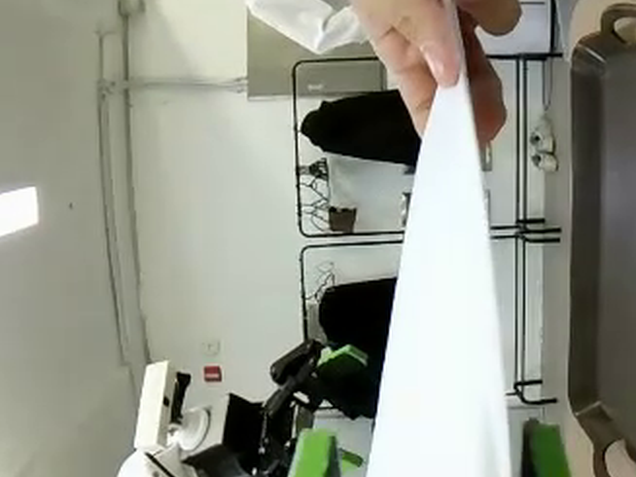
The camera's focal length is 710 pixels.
> How far is the spot at (502, 261) from where the picture was taken? A rough figure will do.
13 feet
> What distance is the spot at (100, 55) from the camera at? A rough figure will do.
13 feet
> I want to know how far the spot at (271, 224) is from the camera. A rough figure will do.
14 feet
> Give me the depth of the spot at (520, 185). A rough figure will do.
13 feet
> I want to know how far the spot at (183, 403) is from the spot at (49, 244). A rough figure will do.
10 feet
> Say the depth of the spot at (49, 244). A rough figure will do.
11 feet
> Does the camera see the spot at (183, 403) at a greater distance than the spot at (4, 150)?
No
> In three-dimensional space, how far apart are the spot at (520, 185) and the spot at (271, 224)? A rough figure will do.
5 feet
